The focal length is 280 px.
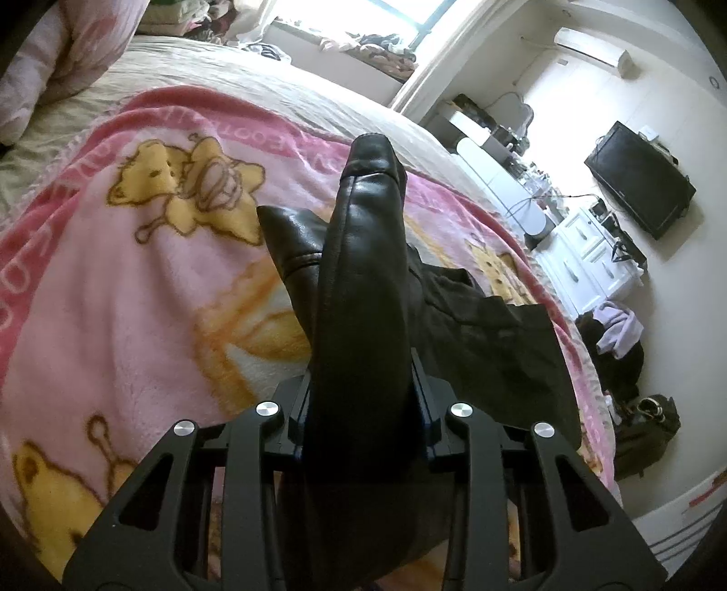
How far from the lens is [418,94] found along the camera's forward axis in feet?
6.89

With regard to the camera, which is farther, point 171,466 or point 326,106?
point 326,106

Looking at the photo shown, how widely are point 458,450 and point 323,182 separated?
0.40 metres

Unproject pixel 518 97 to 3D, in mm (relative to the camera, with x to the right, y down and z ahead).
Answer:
(1512, -1878, 1932)

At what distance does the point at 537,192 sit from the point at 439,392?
6.907ft

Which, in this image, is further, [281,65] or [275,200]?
[281,65]

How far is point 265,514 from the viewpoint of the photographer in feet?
0.14

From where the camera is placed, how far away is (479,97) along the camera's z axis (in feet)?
7.33

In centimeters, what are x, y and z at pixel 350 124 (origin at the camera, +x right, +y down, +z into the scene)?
(-3.7, -47.8, 71.2)

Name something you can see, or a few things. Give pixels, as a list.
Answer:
- pink duvet [54,58]
- pink cartoon blanket [113,290]
- black leather garment [363,282]
- wall TV [639,187]
- lavender cloth [617,331]

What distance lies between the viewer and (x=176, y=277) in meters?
0.18

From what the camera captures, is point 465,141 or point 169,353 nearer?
point 169,353

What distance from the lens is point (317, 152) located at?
1.498 feet

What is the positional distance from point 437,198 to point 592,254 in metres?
1.20

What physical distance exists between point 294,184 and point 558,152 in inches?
88.25

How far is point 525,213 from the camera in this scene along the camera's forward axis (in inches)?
58.50

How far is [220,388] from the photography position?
0.521ft

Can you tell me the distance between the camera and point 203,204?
0.25 meters
